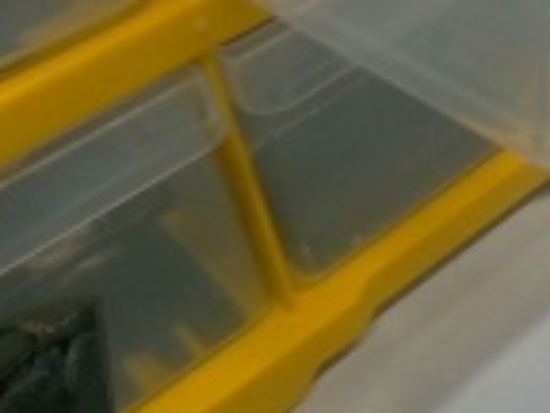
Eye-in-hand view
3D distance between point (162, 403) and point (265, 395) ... 2.8cm
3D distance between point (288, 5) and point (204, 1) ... 3.0cm
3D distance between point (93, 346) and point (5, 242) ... 9.1cm
